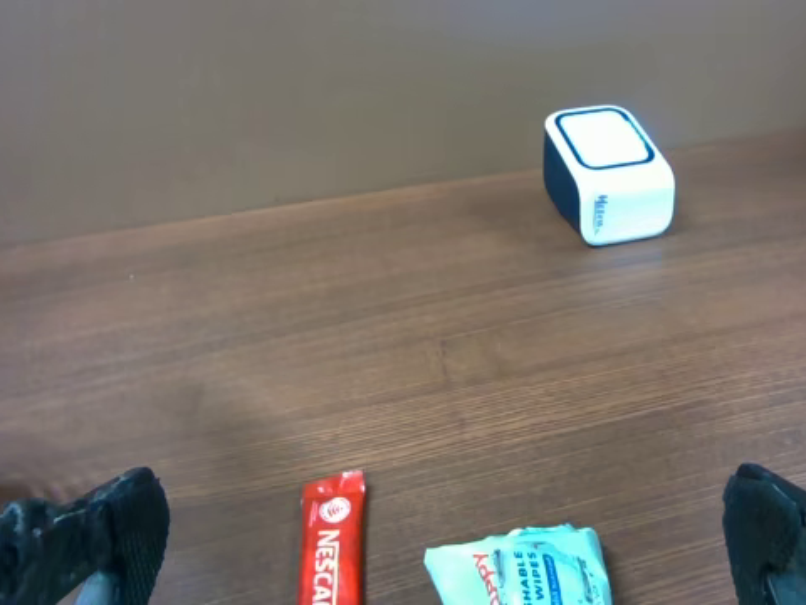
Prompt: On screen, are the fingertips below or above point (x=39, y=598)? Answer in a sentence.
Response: The fingertips appear above point (x=39, y=598) in the frame.

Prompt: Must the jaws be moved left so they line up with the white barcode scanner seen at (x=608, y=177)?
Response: no

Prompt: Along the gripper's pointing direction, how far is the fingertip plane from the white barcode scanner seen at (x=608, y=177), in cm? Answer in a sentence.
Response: The forward distance from the fingertips along the gripper's axis to the white barcode scanner seen at (x=608, y=177) is 39 centimeters.

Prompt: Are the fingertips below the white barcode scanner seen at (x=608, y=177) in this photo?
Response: Yes.

